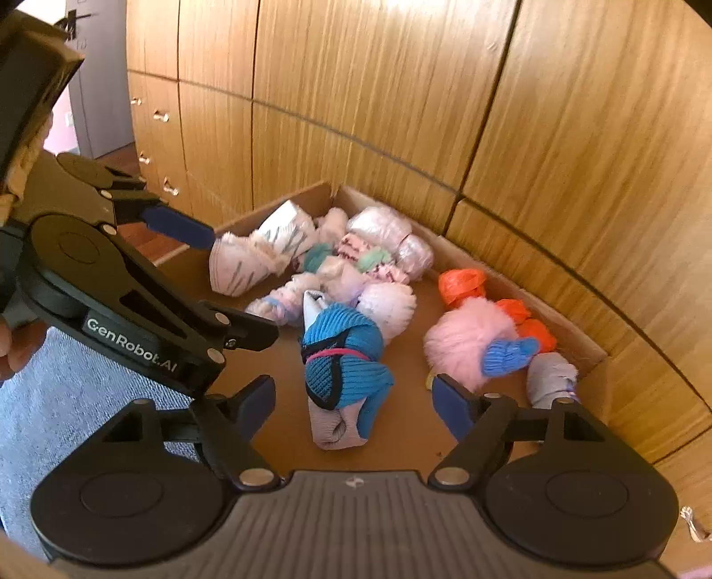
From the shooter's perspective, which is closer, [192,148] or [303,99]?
[303,99]

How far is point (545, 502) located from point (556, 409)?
3.6 cm

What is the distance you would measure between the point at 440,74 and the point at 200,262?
8.92 inches

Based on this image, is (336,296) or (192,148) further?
(192,148)

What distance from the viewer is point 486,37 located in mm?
160

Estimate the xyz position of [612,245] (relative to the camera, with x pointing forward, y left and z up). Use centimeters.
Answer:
(17.6, -17.5, 4.0)

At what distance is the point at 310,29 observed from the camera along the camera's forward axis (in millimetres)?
249

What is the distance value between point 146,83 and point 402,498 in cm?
104.6

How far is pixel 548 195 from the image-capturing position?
19.7 centimetres

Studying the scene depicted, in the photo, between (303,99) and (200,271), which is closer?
(200,271)

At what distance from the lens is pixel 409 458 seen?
18.0cm

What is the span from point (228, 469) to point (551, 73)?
0.252 m

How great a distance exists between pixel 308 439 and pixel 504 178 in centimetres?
22.2

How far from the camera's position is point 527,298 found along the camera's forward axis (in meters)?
0.242

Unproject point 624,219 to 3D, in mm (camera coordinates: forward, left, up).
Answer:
(161, -177, 56)

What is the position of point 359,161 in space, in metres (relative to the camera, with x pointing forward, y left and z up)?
(0.307, -0.003, 0.141)

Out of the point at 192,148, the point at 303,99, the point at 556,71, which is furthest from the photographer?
the point at 192,148

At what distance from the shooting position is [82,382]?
16.7 centimetres

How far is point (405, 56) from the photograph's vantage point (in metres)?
0.211

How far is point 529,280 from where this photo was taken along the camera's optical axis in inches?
9.50

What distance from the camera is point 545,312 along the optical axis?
23.6cm

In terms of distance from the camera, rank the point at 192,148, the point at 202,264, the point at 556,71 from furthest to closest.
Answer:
the point at 192,148, the point at 202,264, the point at 556,71

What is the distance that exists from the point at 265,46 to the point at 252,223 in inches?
10.16
